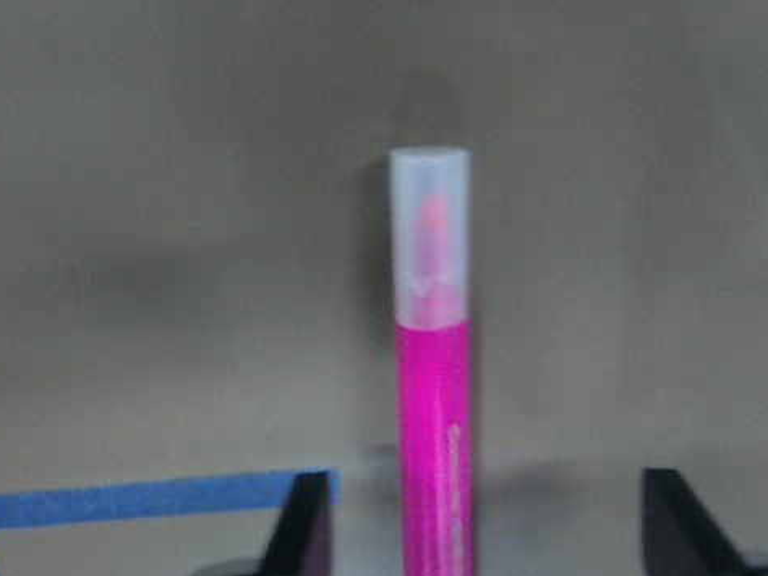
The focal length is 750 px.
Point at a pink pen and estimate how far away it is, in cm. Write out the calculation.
Location: (430, 175)
Edges: (399, 384), (467, 384)
Size in pixels = 467 - 399 = 68 px
Actual size ≈ 1.5 cm
Depth = focal length · actual size / size in pixels = 750 · 1.5 / 68 = 16.5 cm
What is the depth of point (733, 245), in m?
0.157
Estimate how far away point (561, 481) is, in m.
0.176
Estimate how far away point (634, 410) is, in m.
0.169
